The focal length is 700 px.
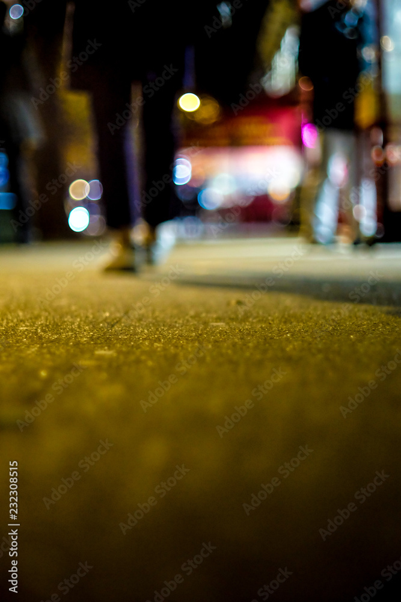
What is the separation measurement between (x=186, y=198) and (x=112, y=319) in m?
13.2

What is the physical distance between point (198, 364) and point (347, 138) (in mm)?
5550

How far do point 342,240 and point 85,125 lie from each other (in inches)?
377

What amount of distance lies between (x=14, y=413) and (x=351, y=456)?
691mm

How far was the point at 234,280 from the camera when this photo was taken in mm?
4305

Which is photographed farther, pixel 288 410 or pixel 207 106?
pixel 207 106

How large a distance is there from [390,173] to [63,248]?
14.4ft

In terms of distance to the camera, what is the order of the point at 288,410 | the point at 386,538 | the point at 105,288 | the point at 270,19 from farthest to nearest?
1. the point at 270,19
2. the point at 105,288
3. the point at 288,410
4. the point at 386,538

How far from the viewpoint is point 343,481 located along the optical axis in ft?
3.59

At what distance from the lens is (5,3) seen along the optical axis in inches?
214

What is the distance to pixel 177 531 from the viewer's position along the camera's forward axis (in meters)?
0.97

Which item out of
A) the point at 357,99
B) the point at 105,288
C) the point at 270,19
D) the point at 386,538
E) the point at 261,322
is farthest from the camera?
the point at 270,19

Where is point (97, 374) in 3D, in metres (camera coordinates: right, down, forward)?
(-0.26, 0.18, 1.75)

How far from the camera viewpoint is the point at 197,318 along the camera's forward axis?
8.82 ft

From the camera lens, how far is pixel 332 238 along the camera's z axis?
294 inches

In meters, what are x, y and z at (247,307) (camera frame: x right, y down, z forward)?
(0.20, 0.03, 2.98)

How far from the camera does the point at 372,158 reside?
7.23 metres

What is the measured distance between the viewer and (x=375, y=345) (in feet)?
6.70

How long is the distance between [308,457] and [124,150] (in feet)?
11.3

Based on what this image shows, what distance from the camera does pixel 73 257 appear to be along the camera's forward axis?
7.07 metres

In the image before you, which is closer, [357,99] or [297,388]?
[297,388]

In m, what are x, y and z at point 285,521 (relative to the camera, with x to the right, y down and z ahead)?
(0.12, 0.32, 1.00)
